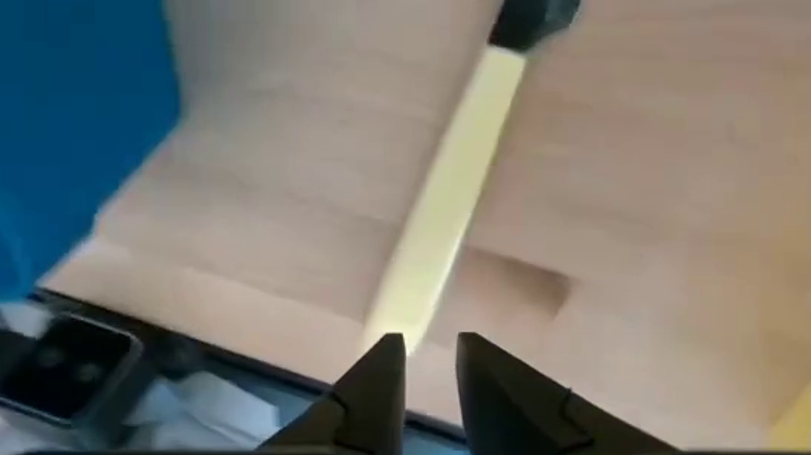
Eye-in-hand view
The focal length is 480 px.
How far left/right must the TCP travel to sit in line with the cream knife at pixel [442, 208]? Tell me briefly.
0.5 centimeters to the right.

What's the along-axis gap between the gripper tips and the cream knife? Tell me briefly.
The cream knife is 2.4 centimeters ahead.

vertical offset, wrist-cam image, gripper line to the cream knife
Tell me briefly.
Offset is 2.7 centimeters up.

